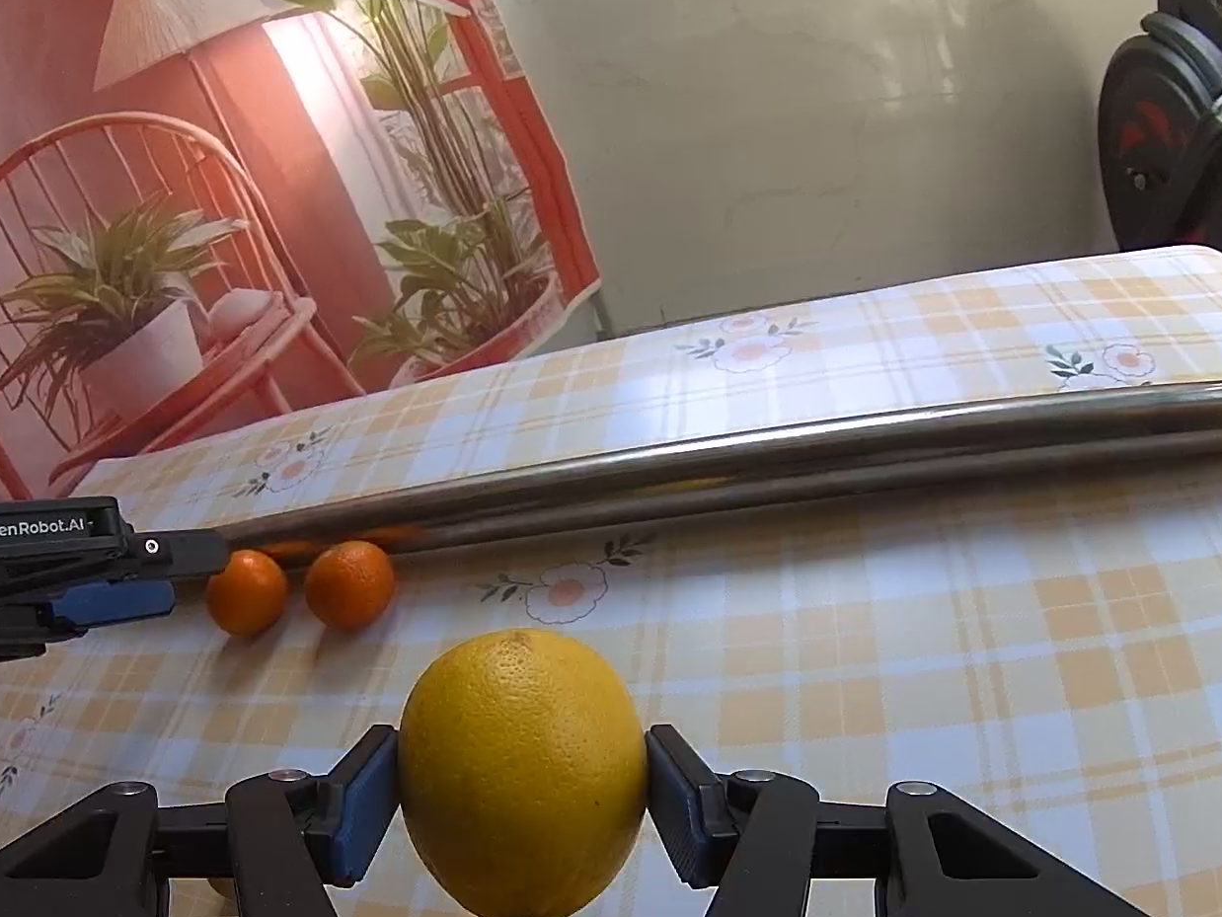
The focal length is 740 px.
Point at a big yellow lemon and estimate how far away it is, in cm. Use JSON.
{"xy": [520, 741], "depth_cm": 10.7}
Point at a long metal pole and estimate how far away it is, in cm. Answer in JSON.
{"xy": [904, 465], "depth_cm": 22.7}
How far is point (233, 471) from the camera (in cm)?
46.2
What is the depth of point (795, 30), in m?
0.899
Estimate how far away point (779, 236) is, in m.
1.163
